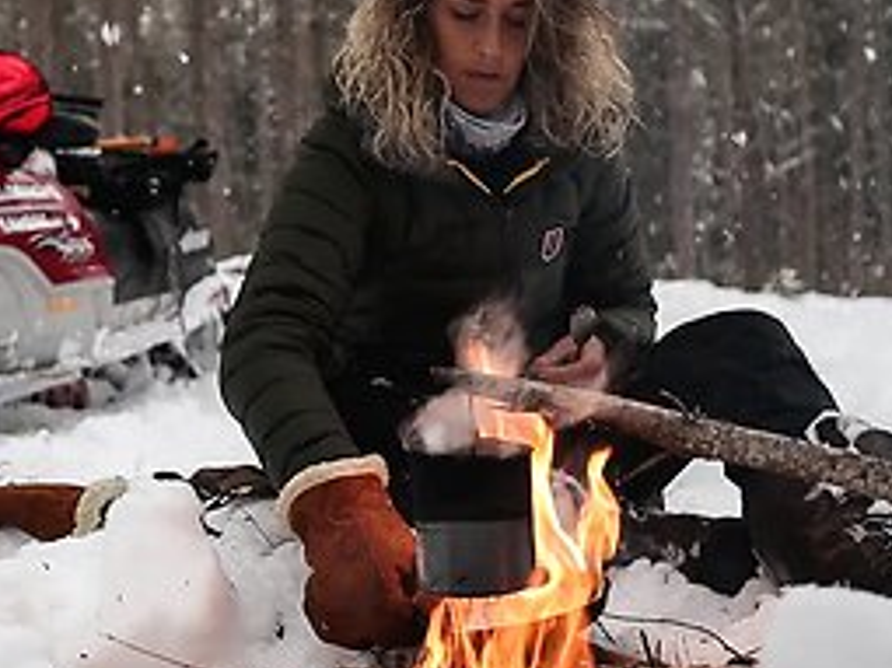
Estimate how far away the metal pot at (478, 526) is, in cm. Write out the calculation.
Edge pixels: (470, 455), (470, 597)
True size ≈ 19.4 cm
Size in pixels = 597 - 455 = 142 px
Focal length ≈ 1470 px
Depth = focal length · true size / size in pixels = 1470 · 19.4 / 142 = 200.8 cm
